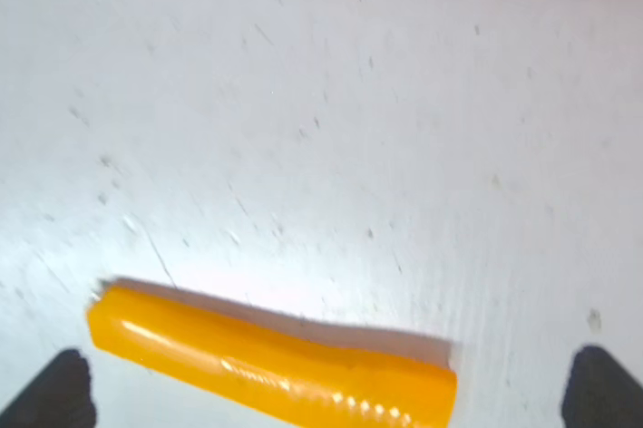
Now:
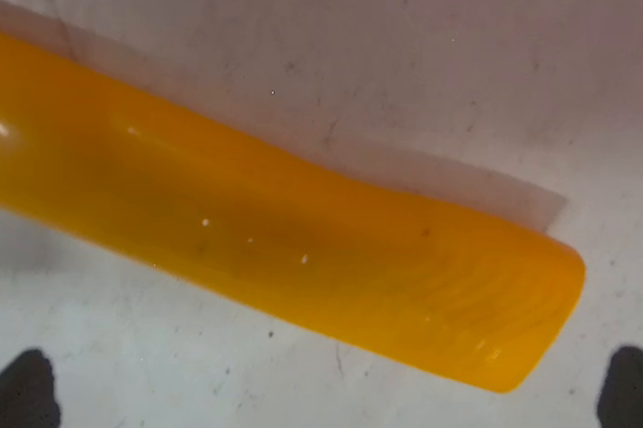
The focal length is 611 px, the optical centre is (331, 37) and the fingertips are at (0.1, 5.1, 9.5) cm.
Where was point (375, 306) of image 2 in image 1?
[333, 410]
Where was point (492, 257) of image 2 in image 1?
[392, 375]
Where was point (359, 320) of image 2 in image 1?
[329, 419]
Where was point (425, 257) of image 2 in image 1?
[350, 378]
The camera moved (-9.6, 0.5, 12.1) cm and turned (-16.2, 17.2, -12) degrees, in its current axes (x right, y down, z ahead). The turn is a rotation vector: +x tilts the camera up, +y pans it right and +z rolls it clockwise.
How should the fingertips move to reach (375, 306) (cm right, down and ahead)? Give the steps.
Same point in image 1: (333, 410)
Lens distortion: small
Corrected for the turn = (333, 410) rotated by (16.2, -17.2, 12) degrees = (98, 192)
Disparity in x = 98 - 375 = -277 px
Pixels from centre = 98 - 331 = -233 px
Depth = (focal length * move right - pixels from centre * move ahead) / disparity = (611 * (-9.6) - (-233) * 12.1) / (-277) = (-5865.6 - (-2819.3)) / (-277) = -3046.3 / (-277) = 11.0 cm
Right of the camera ~ 0.8 cm
Down from the camera ~ 4.5 cm
From the fingertips = (right, down, depth) - fingertips = (0.8, 4.5, 11.0) - (0.1, 5.1, 9.5) = (0.7, -0.6, 1.5) cm
Between the fingers? no
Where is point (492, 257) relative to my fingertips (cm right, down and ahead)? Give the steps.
Same point in image 1: (392, 375)
Lens distortion: small
Corrected for the turn = (392, 375) rotated by (16.2, -17.2, 12) degrees = (160, 168)
Disparity in x = 160 - 492 = -332 px
Pixels from centre = 160 - 331 = -171 px
Depth = (focal length * move right - pixels from centre * move ahead) / disparity = (611 * (-9.6) - (-171) * 12.1) / (-332) = (-5865.6 - (-2069.1)) / (-332) = -3796.5 / (-332) = 11.4 cm
Right of the camera ~ 3.0 cm
Down from the camera ~ 3.8 cm
From the fingertips = (right, down, depth) - fingertips = (3.0, 3.8, 11.4) - (0.1, 5.1, 9.5) = (2.9, -1.3, 1.9) cm
Between the fingers? no
